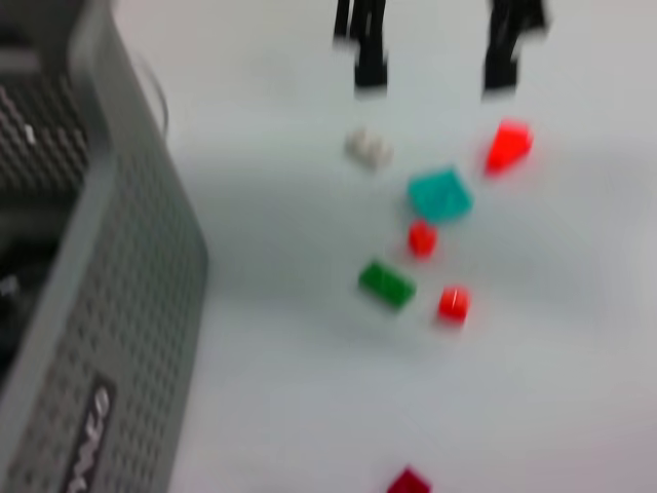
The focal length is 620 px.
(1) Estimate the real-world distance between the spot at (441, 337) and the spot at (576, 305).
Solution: Just about 7.4 cm.
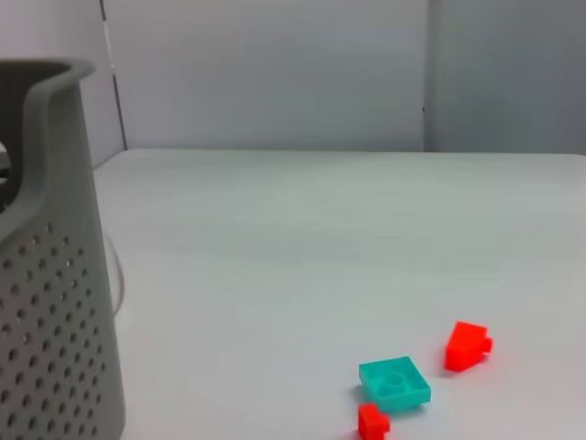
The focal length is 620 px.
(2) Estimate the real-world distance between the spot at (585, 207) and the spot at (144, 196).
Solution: Just about 43.8 cm.
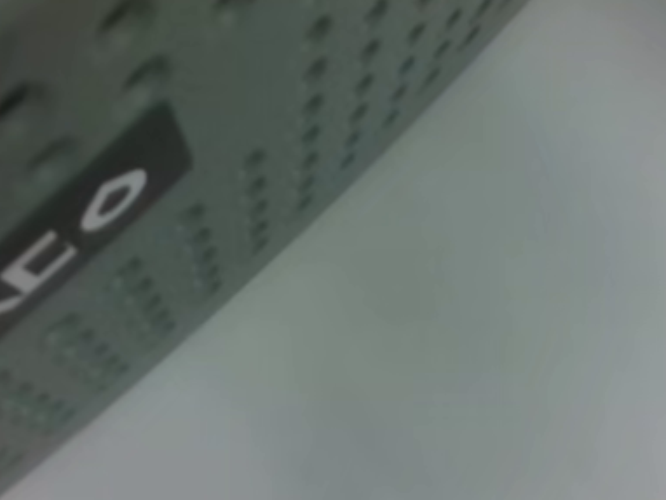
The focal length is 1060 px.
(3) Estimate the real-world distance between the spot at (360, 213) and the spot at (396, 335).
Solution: Just about 2.6 cm.
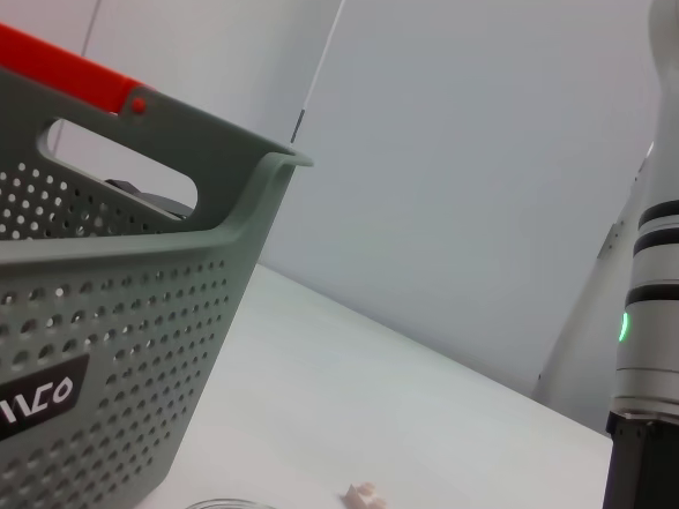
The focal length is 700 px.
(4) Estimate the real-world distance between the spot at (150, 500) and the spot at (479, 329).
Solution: Just about 56.0 cm.
